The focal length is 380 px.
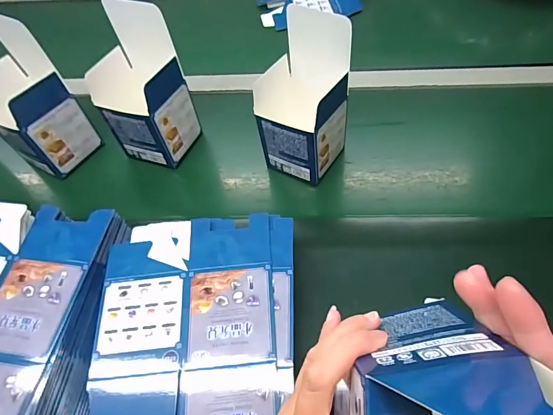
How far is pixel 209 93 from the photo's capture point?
0.634 meters

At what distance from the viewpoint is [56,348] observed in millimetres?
350

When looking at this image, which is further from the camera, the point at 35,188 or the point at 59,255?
the point at 35,188

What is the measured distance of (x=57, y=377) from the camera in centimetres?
34.6

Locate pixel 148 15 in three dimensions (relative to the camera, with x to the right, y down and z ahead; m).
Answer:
(-0.143, -0.215, 0.460)

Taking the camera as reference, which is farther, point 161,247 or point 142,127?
point 142,127

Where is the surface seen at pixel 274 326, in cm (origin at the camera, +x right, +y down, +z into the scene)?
(-0.1, 10.8, 34.4)

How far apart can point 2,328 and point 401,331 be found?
0.345m

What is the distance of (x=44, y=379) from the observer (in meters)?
0.336

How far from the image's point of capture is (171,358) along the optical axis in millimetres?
338

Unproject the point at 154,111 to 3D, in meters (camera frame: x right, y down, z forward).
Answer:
(-0.146, -0.115, 0.487)

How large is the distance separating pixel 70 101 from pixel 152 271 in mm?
287

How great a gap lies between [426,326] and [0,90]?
0.575 metres

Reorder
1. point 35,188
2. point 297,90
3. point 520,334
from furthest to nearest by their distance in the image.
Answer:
1. point 35,188
2. point 297,90
3. point 520,334

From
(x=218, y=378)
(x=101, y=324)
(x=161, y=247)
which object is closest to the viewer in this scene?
(x=218, y=378)

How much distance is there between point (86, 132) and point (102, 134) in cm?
1.9

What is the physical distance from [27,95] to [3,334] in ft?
0.920

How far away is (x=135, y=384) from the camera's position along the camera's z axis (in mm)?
324

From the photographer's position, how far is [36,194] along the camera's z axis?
65.4 cm

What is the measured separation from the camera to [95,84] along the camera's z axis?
503 mm

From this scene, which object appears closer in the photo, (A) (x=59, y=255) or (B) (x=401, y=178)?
(A) (x=59, y=255)

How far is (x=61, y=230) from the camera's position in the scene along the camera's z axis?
40.4 centimetres

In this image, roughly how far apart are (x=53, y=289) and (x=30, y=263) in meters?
0.041
